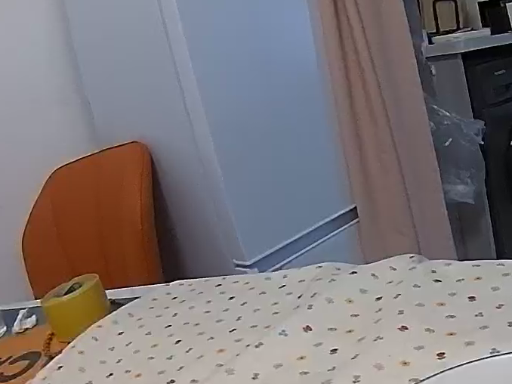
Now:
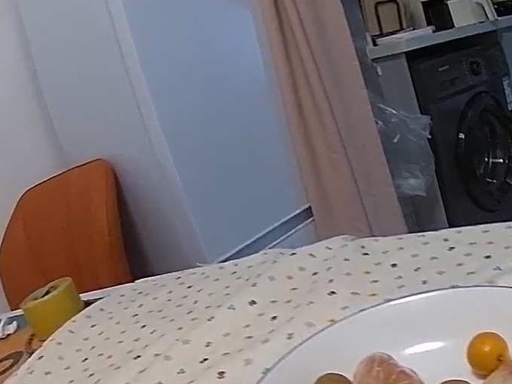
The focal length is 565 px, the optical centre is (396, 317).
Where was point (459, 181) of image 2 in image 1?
[507, 190]
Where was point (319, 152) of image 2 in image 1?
[368, 151]
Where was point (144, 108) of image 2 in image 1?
[187, 92]
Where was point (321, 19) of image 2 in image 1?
[379, 12]
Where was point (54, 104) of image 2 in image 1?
[91, 81]
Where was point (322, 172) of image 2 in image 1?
[371, 173]
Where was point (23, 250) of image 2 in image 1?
[49, 232]
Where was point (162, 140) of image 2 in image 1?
[205, 127]
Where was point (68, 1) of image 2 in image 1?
out of view
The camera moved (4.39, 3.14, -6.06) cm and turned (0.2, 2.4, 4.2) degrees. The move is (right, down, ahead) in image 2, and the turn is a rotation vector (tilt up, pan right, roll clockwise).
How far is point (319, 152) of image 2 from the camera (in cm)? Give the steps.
Match in image 1: (368, 151)
Lens distortion: too large to triangulate
Estimated depth ~ 131.7 cm
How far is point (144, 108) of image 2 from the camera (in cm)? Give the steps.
Match in image 1: (187, 92)
Lens distortion: too large to triangulate
Estimated depth ~ 100.5 cm
